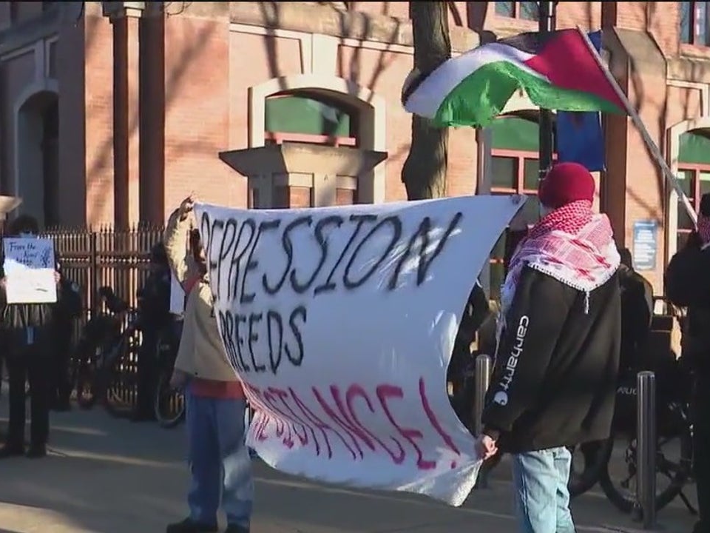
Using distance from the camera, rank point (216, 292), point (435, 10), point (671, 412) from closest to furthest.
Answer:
point (216, 292) → point (671, 412) → point (435, 10)

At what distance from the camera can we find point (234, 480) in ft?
19.5

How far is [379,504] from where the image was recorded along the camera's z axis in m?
7.19

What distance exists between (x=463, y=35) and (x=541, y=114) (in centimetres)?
744

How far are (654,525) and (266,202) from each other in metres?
5.92

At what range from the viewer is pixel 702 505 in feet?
17.6

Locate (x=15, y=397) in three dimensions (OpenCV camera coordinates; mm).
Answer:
(-2852, 1095, 9020)

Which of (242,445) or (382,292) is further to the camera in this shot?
(242,445)

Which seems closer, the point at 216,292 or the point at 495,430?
the point at 495,430

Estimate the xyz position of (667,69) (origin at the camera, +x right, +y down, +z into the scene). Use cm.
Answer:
(541, -341, 1850)

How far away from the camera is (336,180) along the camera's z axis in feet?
36.6

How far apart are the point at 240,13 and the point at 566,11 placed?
6.24 metres

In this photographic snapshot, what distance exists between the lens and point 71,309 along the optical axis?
33.9 ft

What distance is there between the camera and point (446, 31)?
10952 mm

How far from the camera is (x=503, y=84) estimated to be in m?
7.28

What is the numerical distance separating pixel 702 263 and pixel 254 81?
10.9 meters

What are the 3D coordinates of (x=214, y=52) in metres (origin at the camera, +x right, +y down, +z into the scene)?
(-1.92, -2.93, 14.66)

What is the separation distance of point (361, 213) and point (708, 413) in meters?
1.98

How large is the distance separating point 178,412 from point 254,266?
218 inches

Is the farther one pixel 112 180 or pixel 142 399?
pixel 112 180

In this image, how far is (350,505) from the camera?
23.5 ft

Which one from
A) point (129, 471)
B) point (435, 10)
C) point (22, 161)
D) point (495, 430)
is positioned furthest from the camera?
point (22, 161)

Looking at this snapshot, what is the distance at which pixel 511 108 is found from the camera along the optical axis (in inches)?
677
